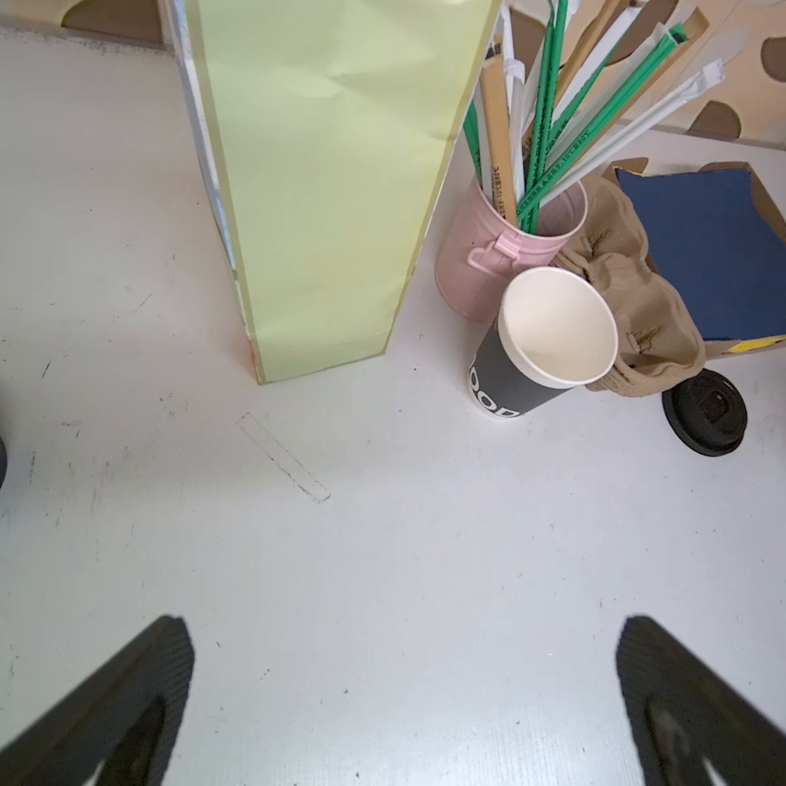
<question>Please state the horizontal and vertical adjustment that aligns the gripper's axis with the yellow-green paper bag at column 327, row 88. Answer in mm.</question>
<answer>27 mm left / 109 mm up</answer>
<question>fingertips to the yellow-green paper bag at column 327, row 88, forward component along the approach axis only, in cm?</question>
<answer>12.9 cm</answer>
